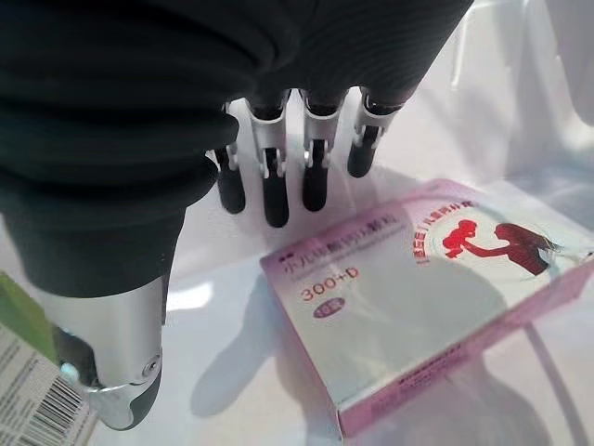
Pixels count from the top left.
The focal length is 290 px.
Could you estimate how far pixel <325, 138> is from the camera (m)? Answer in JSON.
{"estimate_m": 0.120}
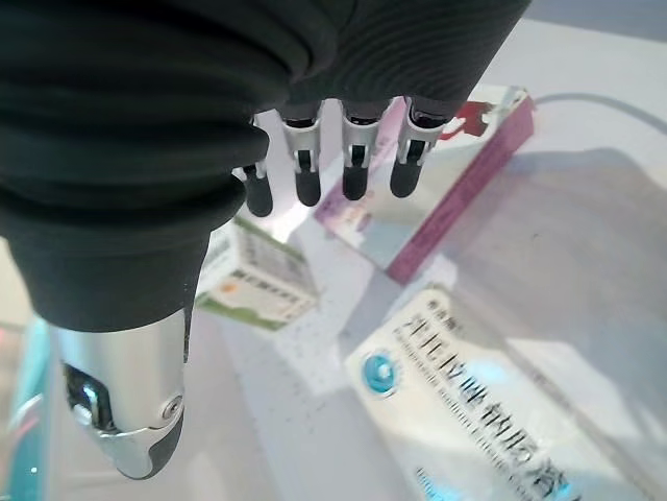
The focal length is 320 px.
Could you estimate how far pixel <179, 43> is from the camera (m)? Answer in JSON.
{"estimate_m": 0.045}
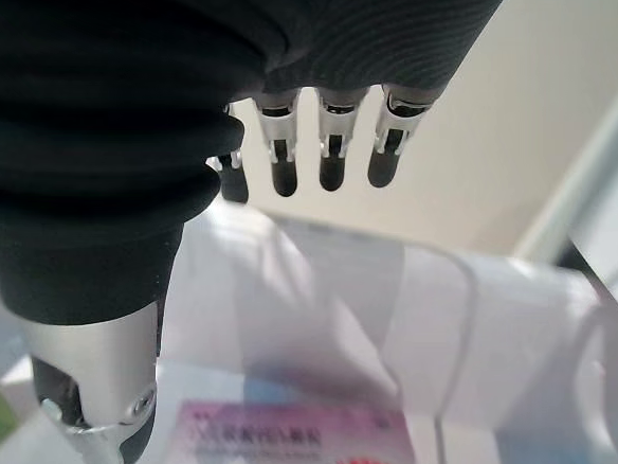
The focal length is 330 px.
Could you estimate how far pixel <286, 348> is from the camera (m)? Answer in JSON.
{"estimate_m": 0.193}
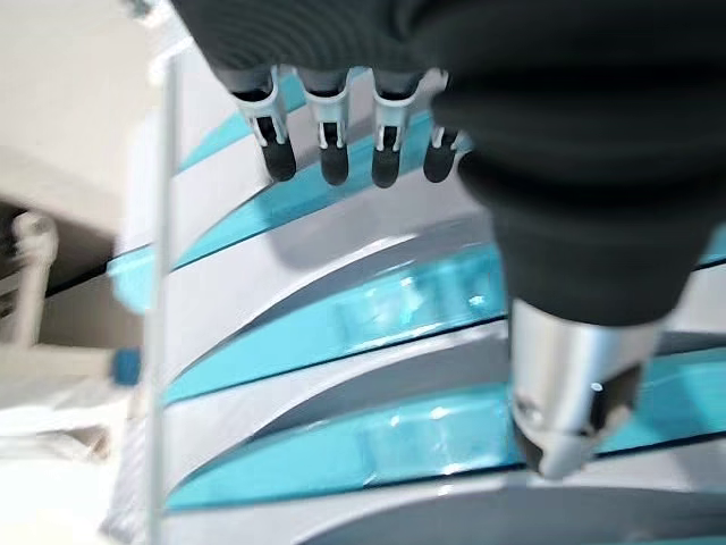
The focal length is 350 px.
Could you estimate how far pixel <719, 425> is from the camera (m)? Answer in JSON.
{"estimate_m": 0.136}
